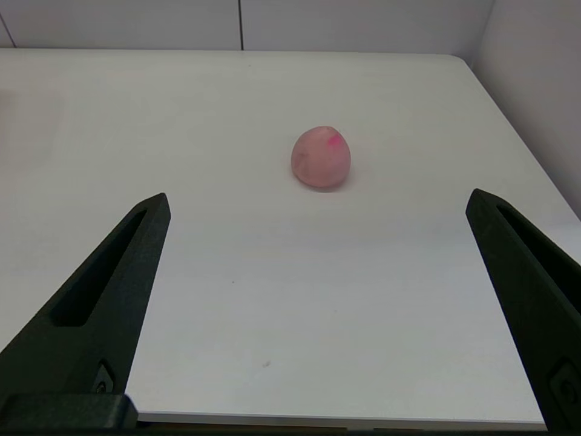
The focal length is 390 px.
Which has the lower depth value, pixel (x=445, y=249) or pixel (x=503, y=174)?
pixel (x=445, y=249)
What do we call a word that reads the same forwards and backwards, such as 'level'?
A word that reads the same in both directions is called a palindrome.
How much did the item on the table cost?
Can't tell from the photo.
Could you check which is nearer to the camera, pixel (x=173, y=124) or pixel (x=336, y=148)?
pixel (x=336, y=148)
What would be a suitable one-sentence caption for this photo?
A rounded pink object sits on a white tabletop in front of a robot gripper.
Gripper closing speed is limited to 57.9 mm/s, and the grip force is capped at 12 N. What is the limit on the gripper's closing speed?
57.9 mm/s
What's the distance from my viewpoint to the peach located at (x=319, y=155)? A rough figure will do.
37 cm
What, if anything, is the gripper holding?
Nothing
